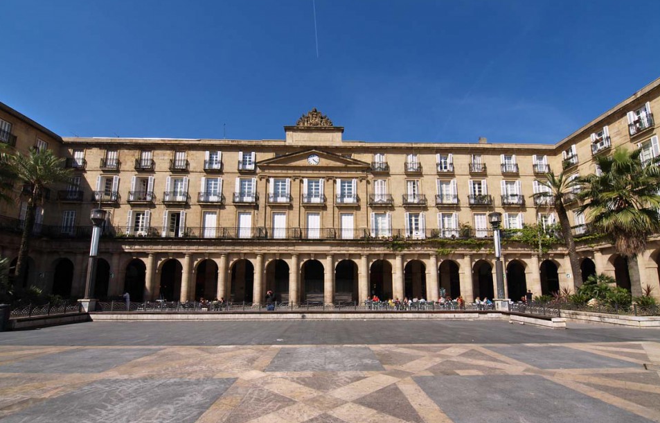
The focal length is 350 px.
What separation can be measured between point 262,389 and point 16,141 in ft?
113

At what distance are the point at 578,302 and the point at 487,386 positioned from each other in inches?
765

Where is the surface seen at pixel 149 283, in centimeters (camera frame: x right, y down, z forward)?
(-1559, 621, 3062)

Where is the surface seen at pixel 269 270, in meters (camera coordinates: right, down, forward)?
(-5.71, 5.55, 33.49)

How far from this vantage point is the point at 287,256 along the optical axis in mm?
31803

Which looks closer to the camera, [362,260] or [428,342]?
[428,342]

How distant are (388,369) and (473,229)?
28134 mm

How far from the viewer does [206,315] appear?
70.0 feet

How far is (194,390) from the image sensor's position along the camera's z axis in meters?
6.93

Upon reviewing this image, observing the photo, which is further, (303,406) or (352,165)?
(352,165)

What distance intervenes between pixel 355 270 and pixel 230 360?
25705mm

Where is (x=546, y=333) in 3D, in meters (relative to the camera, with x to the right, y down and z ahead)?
(9.06, 5.10, 14.68)

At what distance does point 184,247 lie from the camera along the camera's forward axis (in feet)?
103

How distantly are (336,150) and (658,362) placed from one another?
95.7 ft

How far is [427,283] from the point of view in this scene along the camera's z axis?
32.0 m

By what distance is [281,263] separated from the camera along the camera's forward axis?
3480cm

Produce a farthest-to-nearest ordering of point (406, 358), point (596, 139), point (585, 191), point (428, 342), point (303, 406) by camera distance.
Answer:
point (596, 139) → point (585, 191) → point (428, 342) → point (406, 358) → point (303, 406)

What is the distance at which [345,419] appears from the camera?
217 inches

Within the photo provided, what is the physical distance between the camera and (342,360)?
948cm

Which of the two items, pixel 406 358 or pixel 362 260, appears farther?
pixel 362 260

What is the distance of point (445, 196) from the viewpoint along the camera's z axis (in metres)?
34.7

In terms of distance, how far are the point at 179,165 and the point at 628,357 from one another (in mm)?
35018

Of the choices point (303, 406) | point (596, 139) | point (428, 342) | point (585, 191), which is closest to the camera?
point (303, 406)
